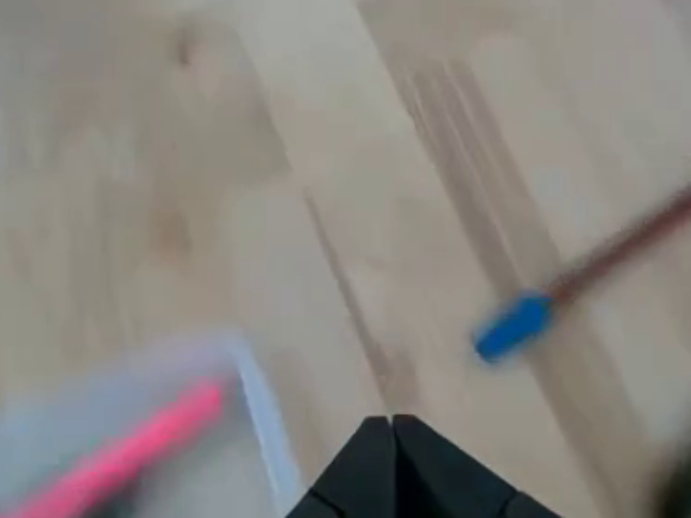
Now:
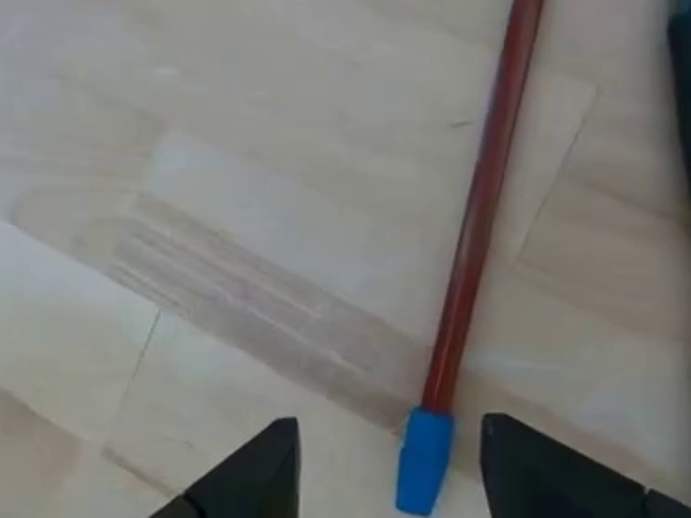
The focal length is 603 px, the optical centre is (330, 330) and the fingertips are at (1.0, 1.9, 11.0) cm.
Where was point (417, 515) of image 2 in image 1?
[481, 354]
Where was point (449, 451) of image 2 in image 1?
[528, 336]
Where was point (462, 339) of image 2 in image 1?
[594, 276]
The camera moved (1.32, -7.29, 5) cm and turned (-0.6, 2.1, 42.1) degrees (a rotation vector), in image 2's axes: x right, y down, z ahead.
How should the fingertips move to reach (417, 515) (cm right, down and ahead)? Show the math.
Match in image 1: (481, 354)
Lens distortion: small
Corrected for the turn = (481, 354) rotated by (0.6, -2.1, -42.1) degrees = (435, 249)
Parallax in y = 249 - 515 = -266 px
Pixels from centre = 249 - 330 = -81 px
Depth = (focal length * move down - pixels from centre * move ahead) / parallax = (603 * (-7.29) - (-81) * 5) / (-266) = (-4395.87 - (-405)) / (-266) = -3990.87 / (-266) = 15.0 cm
Right of the camera = (x - centre x) * depth / focal length = (417 - 330) * 15.0 / 603 = 2.2 cm
Down from the camera = (y - centre y) * depth / focal length = (515 - 330) * 15.0 / 603 = 4.6 cm
Offset = (right, down, depth) - fingertips = (2.2, 4.6, 15.0) - (1.0, 1.9, 11.0) = (1.2, 2.7, 4.0) cm
Would closing now pinch that exact spot? no
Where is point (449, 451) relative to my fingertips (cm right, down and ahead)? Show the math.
Match in image 1: (528, 336)
Lens distortion: small
Corrected for the turn = (528, 336) rotated by (0.6, -2.1, -42.1) degrees = (457, 205)
Parallax in y = 205 - 451 = -246 px
Pixels from centre = 205 - 330 = -125 px
Depth = (focal length * move down - pixels from centre * move ahead) / parallax = (603 * (-7.29) - (-125) * 5) / (-246) = (-4395.87 - (-625)) / (-246) = -3770.87 / (-246) = 15.3 cm
Right of the camera = (x - centre x) * depth / focal length = (449 - 330) * 15.3 / 603 = 3.0 cm
Down from the camera = (y - centre y) * depth / focal length = (451 - 330) * 15.3 / 603 = 3.1 cm
Offset = (right, down, depth) - fingertips = (3.0, 3.1, 15.3) - (1.0, 1.9, 11.0) = (2.0, 1.2, 4.3) cm
Would closing now pinch that exact spot? no
